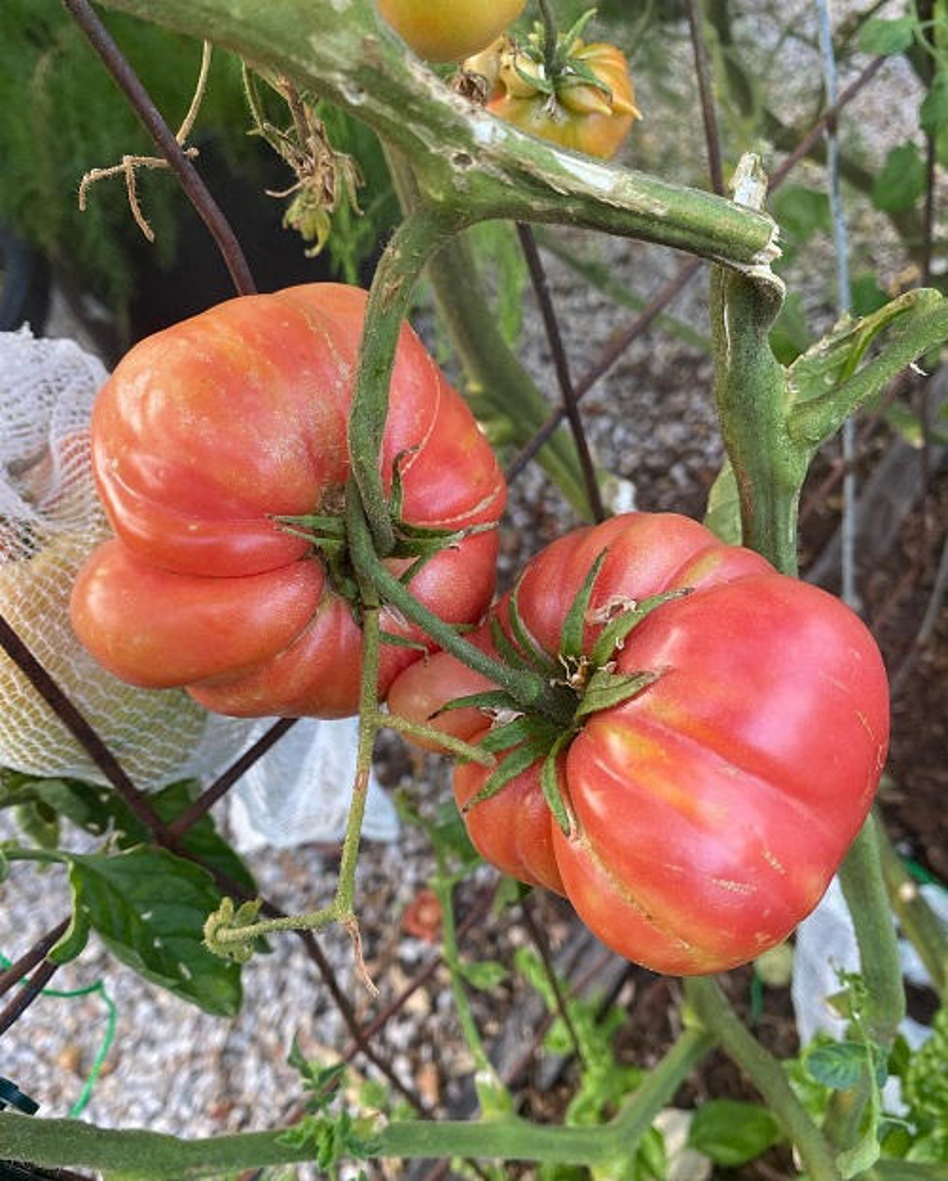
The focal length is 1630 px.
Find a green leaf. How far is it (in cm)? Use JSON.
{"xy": [158, 922], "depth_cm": 43.6}
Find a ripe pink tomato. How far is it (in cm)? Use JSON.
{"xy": [251, 469], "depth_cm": 35.5}
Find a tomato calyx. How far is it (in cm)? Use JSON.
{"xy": [564, 675], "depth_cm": 36.7}
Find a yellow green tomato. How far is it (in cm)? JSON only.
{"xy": [569, 99], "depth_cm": 49.9}
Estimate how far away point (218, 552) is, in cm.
35.7
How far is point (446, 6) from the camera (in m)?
0.364
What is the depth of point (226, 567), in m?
0.360
